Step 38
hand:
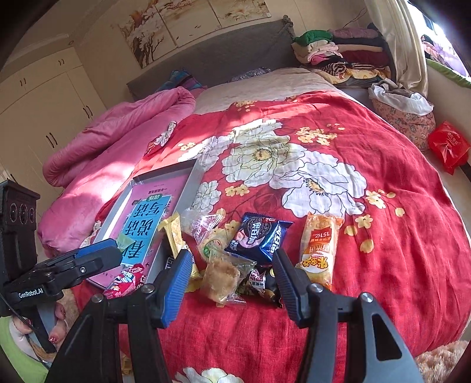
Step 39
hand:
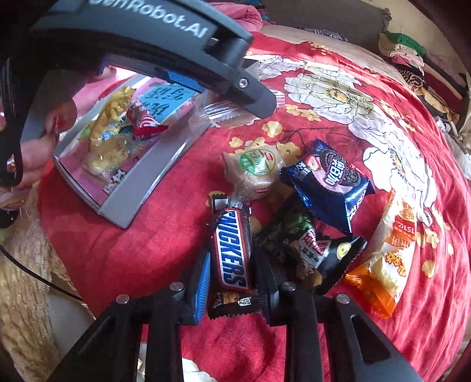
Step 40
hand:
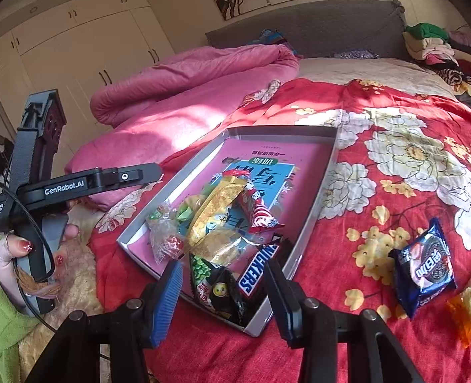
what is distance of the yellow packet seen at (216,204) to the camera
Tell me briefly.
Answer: It's 22.8 cm away.
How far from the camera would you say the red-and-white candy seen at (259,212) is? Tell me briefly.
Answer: Depth: 21.0 cm.
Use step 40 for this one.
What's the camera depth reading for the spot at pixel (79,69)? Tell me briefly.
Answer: Estimated at 146.3 cm.
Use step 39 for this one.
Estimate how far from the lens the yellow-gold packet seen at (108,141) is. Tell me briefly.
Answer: It's 14.6 cm away.
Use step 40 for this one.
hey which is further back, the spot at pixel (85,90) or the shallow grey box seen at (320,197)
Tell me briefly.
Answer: Farther: the spot at pixel (85,90)
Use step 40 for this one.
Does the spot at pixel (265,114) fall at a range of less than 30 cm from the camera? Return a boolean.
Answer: false
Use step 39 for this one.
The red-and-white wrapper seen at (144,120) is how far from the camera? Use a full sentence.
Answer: The camera is 16.4 cm from the red-and-white wrapper seen at (144,120).
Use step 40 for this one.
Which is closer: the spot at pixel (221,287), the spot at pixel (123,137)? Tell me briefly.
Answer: That's the spot at pixel (221,287).
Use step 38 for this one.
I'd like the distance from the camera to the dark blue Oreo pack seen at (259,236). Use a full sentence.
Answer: The dark blue Oreo pack seen at (259,236) sits about 19.7 cm away.
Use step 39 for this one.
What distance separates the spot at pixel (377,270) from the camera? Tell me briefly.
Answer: 8.1 cm, roughly.
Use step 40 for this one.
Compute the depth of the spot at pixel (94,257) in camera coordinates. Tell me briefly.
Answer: Depth: 28.9 cm.
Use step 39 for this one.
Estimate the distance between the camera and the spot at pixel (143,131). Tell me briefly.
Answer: Close to 16.3 cm.
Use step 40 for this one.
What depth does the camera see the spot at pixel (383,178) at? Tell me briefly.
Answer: Somewhere near 21.1 cm.
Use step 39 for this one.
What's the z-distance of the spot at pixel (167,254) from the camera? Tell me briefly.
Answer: Approximately 12.0 cm.
